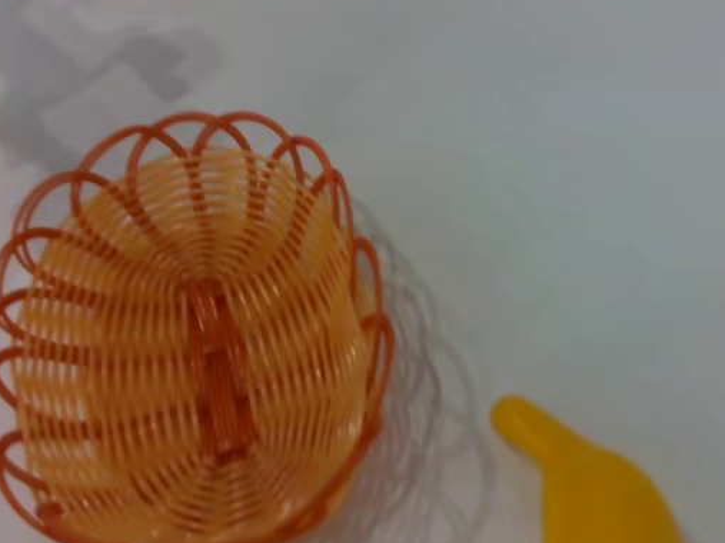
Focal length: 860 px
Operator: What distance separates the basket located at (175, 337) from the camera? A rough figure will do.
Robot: 31 cm
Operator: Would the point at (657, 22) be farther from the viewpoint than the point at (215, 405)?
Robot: Yes
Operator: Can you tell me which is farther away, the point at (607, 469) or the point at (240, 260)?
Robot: The point at (240, 260)
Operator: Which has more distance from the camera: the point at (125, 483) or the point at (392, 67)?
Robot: The point at (392, 67)
